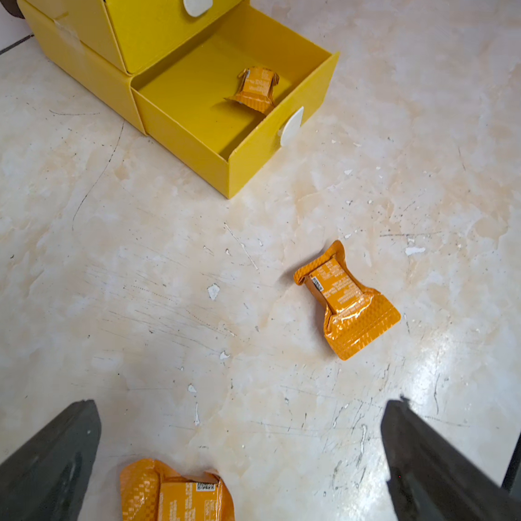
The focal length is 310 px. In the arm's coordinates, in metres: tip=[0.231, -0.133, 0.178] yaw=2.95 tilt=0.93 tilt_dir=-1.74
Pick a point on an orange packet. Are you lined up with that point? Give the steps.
Orange packet: pixel (362, 313)
Where the gripper would land, going straight down: (237, 414)
Gap right in the picture: about 0.108 m
Gap up in the picture: about 0.073 m
Picture right, in the arm's axes = (cos(yaw), sin(yaw)) = (cos(2.95), sin(2.95)) = (-0.982, 0.190)
Picture up, in the arm's axes = (-sin(yaw), cos(yaw)) = (-0.190, -0.982)
Move = gap right * picture right + gap up * picture up = 0.108 * (-0.982, 0.190) + 0.073 * (-0.190, -0.982) = (-0.120, -0.051) m
Target = tip + move = (0.231, -0.133) + (-0.120, -0.051) = (0.111, -0.184) m
Distance to move = sqrt((-0.120)^2 + (-0.051)^2) = 0.130 m
Lined up (within 0.02 m)? 0.130 >= 0.02, so no
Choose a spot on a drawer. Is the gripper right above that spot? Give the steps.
Drawer: pixel (221, 137)
Where the gripper would land, going straight down: (237, 414)
Gap right in the picture: about -0.016 m
Gap up in the picture: about 0.269 m
Picture right, in the arm's axes = (cos(yaw), sin(yaw)) = (cos(2.95), sin(2.95)) = (-0.982, 0.190)
Picture up, in the arm's axes = (-sin(yaw), cos(yaw)) = (-0.190, -0.982)
Move = gap right * picture right + gap up * picture up = -0.016 * (-0.982, 0.190) + 0.269 * (-0.190, -0.982) = (-0.035, -0.267) m
Target = tip + move = (0.231, -0.133) + (-0.035, -0.267) = (0.196, -0.400) m
Distance to move = sqrt((-0.035)^2 + (-0.267)^2) = 0.269 m
Lined up (within 0.02 m)? 0.269 >= 0.02, so no
